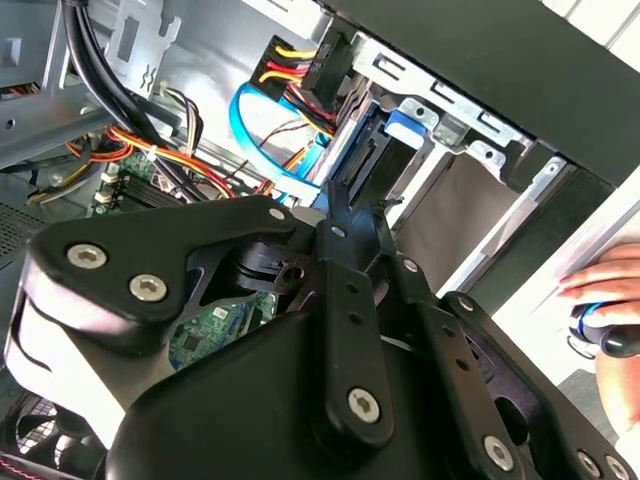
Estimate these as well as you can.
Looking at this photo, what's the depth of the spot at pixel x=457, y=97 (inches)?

5.9 inches

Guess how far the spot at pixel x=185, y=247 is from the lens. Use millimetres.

84 millimetres

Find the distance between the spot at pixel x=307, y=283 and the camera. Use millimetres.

101 millimetres

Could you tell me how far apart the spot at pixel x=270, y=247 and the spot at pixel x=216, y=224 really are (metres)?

0.018 metres

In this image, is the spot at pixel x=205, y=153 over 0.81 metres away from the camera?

no

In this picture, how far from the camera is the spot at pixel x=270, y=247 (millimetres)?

109 millimetres

